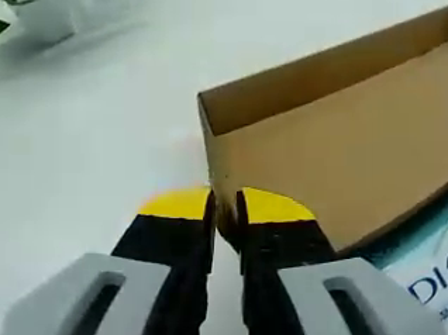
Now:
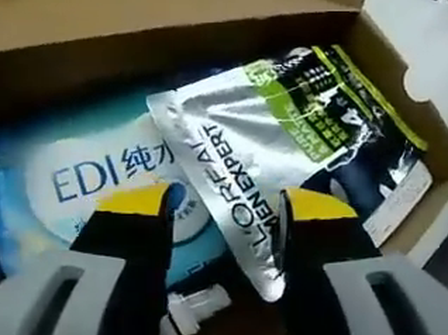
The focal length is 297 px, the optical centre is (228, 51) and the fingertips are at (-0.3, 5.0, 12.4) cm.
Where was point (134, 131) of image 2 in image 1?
out of view
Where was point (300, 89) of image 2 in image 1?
out of view
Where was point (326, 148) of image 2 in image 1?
out of view
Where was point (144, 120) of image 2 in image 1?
out of view
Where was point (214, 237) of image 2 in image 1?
out of view
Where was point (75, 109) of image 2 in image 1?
[389, 242]
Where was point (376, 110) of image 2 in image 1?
out of view
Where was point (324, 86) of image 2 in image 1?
out of view
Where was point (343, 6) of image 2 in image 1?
out of view
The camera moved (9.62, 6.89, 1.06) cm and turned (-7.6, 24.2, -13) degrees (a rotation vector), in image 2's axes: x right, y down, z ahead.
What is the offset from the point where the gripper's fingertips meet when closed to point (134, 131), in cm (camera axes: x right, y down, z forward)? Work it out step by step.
Match in image 1: out of view, so can't triangulate
Depth ≈ 15.1 cm
Right of the camera ≈ -5.1 cm
Down from the camera ≈ 4.3 cm
Offset = (right, down, depth) - fingertips = (-5.1, 4.3, 15.1) - (-0.3, 5.0, 12.4) = (-4.8, -0.7, 2.7) cm
Between the fingers? no
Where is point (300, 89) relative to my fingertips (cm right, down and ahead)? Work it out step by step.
Match in image 1: out of view, so can't triangulate
Depth ≈ 18.4 cm
Right of the camera = (x - centre x) × depth / focal length = (300 - 228) × 18.4 / 297 = 4.5 cm
Down from the camera = (y - centre y) × depth / focal length = (89 - 51) × 18.4 / 297 = 2.4 cm
Offset = (right, down, depth) - fingertips = (4.5, 2.4, 18.4) - (-0.3, 5.0, 12.4) = (4.8, -2.6, 6.0) cm
Between the fingers? no
